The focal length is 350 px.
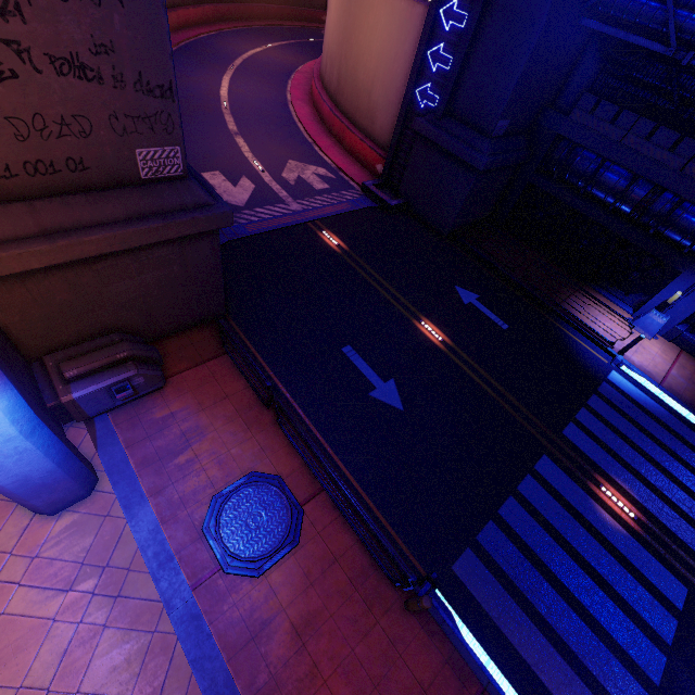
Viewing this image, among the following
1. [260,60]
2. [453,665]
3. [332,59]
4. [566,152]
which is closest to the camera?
[453,665]

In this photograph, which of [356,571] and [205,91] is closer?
[356,571]

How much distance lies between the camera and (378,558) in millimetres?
7953

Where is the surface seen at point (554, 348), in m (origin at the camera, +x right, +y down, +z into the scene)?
(8.64, 0.02, 14.51)

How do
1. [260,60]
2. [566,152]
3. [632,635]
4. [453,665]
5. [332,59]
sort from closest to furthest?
[453,665] < [632,635] < [566,152] < [332,59] < [260,60]

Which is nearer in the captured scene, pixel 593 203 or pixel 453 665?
pixel 453 665

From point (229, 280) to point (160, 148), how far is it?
19.2 ft

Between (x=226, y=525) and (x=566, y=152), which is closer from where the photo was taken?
(x=226, y=525)

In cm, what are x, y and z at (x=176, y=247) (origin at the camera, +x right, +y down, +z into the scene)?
(-430, -252, 873)

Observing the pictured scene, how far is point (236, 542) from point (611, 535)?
10.2 m

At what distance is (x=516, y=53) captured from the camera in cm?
1329

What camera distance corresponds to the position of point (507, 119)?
15.1m

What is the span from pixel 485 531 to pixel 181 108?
27131mm

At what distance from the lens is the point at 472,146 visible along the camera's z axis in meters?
15.5

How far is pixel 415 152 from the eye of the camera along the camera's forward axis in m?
17.7

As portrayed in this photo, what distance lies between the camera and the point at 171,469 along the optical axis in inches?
326

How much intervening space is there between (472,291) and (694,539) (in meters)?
10.9

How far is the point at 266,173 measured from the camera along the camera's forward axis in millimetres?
18656

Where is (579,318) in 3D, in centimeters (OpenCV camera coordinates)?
(1050, -130, 1574)

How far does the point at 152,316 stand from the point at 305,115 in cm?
2185

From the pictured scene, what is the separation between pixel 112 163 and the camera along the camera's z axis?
277 inches

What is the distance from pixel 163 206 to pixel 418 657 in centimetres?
1109

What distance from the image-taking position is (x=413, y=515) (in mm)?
9008
